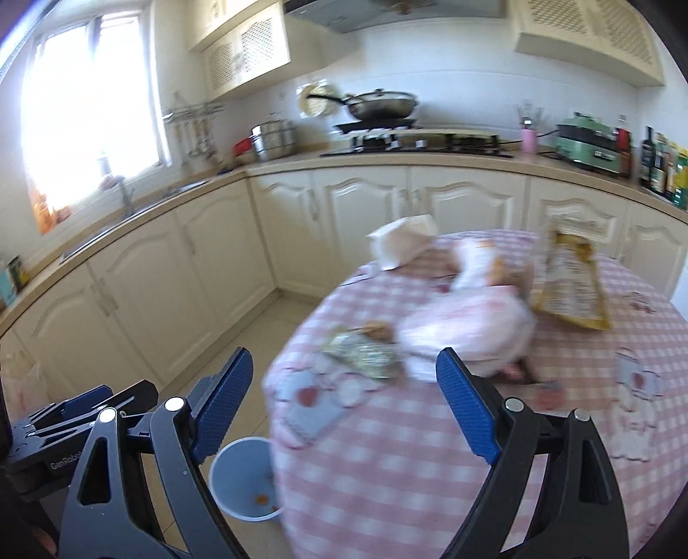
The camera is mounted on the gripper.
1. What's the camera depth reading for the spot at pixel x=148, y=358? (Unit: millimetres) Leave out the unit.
891
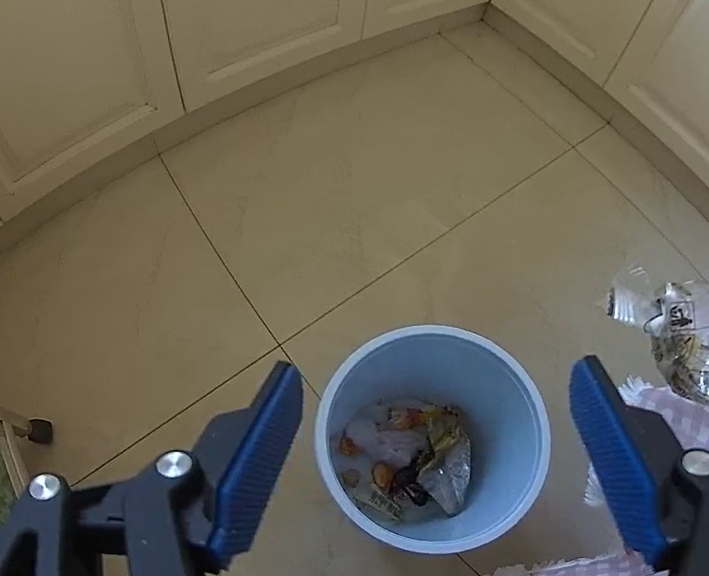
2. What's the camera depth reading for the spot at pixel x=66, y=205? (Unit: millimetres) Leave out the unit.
858
